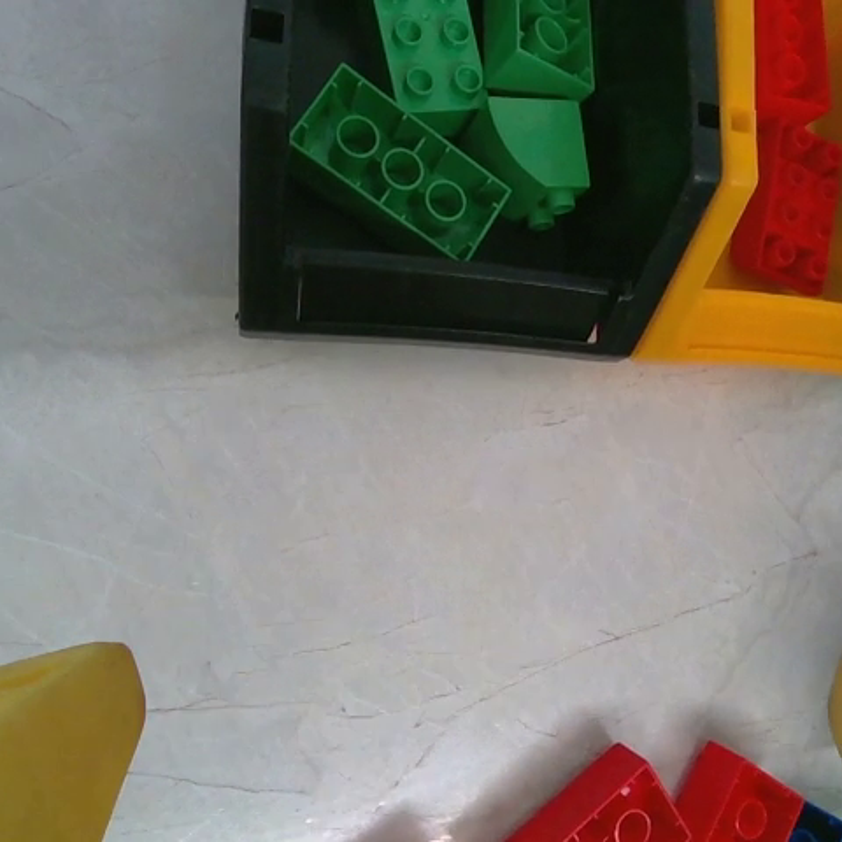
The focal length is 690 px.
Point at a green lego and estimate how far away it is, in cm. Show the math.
Location: (369, 156)
Edges: (307, 110), (481, 240)
Size in pixels = √((481 - 307)² + (240 - 110)²) = 217 px
Real size ≈ 6.3 cm
Depth = focal length × real size / size in pixels = 690 × 6.3 / 217 = 20.0 cm
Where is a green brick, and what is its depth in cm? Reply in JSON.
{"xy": [430, 48], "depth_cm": 21.7}
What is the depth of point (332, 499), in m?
0.22
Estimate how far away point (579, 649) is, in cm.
24.1
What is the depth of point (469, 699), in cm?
22.7
